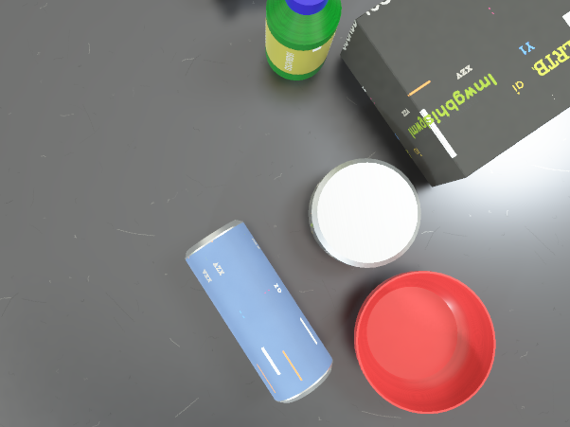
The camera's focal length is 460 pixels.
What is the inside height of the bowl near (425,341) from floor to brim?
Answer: 3.2 centimeters
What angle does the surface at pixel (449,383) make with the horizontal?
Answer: 57°
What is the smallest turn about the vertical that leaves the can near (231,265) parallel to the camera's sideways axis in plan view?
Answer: 57°
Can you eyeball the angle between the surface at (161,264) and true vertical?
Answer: 90°
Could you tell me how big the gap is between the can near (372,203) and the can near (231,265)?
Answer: 4.1 centimeters
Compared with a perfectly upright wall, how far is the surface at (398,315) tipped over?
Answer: 90°
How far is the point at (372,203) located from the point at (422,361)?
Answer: 13.8 centimeters
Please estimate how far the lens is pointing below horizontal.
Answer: 86°
